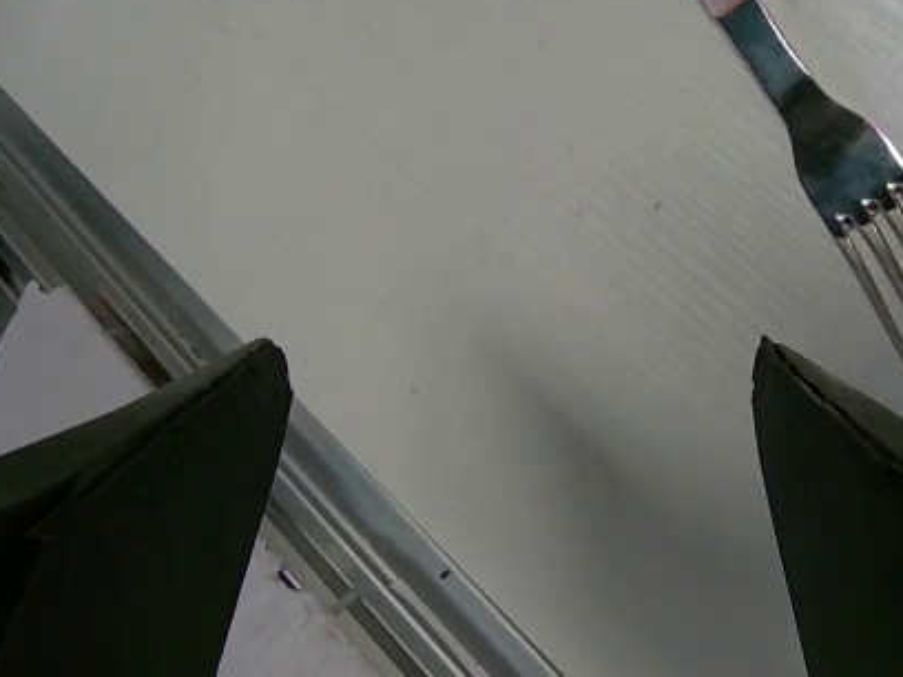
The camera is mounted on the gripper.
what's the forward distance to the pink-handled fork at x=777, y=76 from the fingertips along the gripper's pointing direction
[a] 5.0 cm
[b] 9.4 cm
[b] 9.4 cm
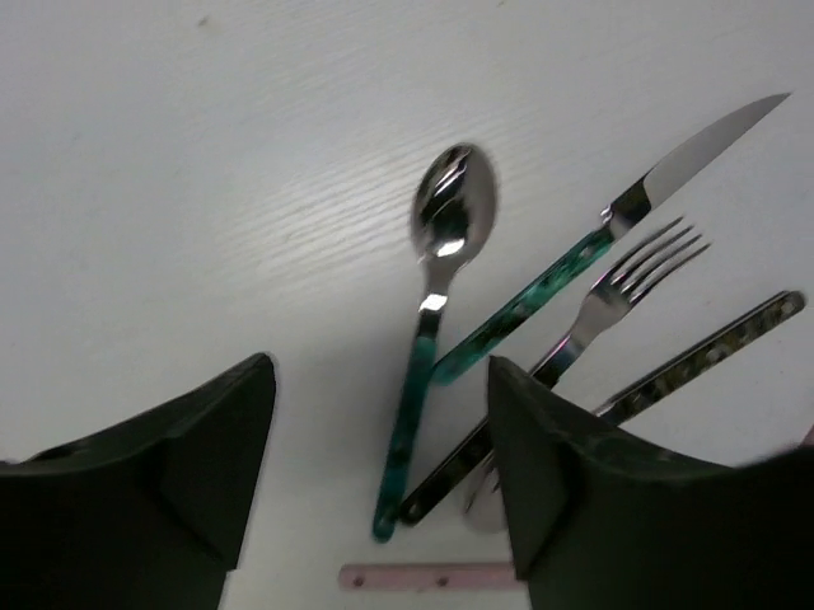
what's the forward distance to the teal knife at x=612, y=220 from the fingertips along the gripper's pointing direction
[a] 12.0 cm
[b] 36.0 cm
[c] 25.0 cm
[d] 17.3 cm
[a] 12.0 cm
